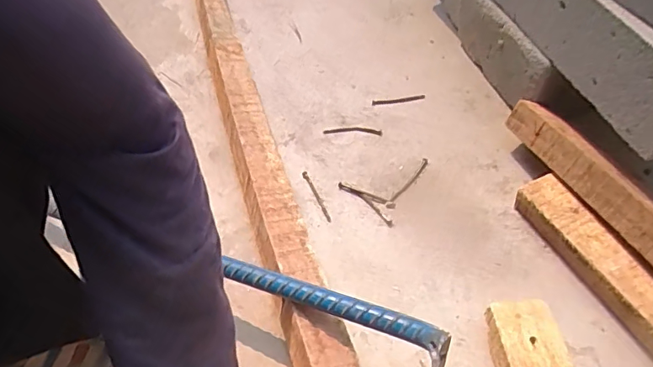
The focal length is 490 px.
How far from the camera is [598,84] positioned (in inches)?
19.30

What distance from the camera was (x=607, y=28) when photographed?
0.463 m

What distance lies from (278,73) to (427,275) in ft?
1.313

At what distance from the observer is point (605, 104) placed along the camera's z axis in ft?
1.594

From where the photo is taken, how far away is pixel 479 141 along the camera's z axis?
0.620 metres

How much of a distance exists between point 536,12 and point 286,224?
15.37 inches

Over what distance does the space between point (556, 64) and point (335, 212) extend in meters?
0.304

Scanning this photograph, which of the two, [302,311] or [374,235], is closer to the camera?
[302,311]

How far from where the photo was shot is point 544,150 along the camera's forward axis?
21.66 inches

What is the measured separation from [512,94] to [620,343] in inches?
13.39

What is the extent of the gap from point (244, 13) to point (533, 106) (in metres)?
0.552

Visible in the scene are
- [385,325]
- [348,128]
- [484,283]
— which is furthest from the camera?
[348,128]

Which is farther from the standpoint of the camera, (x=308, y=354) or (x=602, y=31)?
(x=602, y=31)

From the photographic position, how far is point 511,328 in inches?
16.94

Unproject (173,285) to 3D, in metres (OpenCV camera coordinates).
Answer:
(-0.082, 0.055, 0.263)

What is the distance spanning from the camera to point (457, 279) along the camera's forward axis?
50.9 cm

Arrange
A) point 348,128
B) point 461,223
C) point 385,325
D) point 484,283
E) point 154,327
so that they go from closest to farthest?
1. point 154,327
2. point 385,325
3. point 484,283
4. point 461,223
5. point 348,128

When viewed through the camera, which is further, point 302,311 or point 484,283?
point 484,283

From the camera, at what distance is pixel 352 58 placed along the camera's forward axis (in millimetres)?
761

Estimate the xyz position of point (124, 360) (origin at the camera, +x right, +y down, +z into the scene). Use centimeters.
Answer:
(-11.4, 10.0, 27.4)

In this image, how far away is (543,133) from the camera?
0.550 meters

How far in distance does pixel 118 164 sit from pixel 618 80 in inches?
17.88

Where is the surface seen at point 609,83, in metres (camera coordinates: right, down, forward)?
(0.279, -0.099, 0.476)
